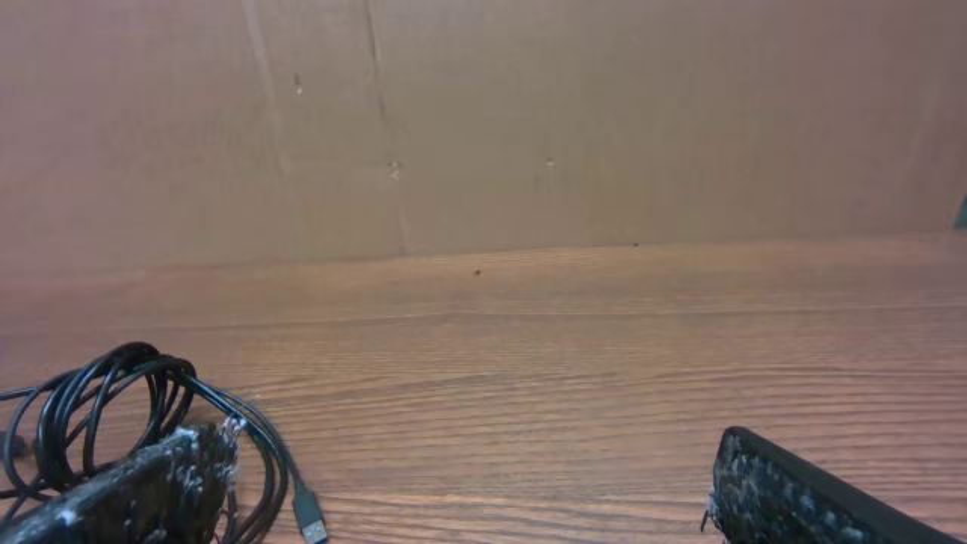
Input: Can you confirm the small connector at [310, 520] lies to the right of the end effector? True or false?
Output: false
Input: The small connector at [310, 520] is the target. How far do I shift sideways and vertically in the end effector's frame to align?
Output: Go 0.102 m to the left and 0.187 m down.
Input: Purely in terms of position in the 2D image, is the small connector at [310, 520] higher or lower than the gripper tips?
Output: In the 2D image, the small connector at [310, 520] appears lower than the gripper tips.
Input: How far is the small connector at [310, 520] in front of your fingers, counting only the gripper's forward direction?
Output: 0.131 m from the fingertips.
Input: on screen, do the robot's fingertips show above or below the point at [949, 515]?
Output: The robot's fingertips appear above the point at [949, 515] in the shot.
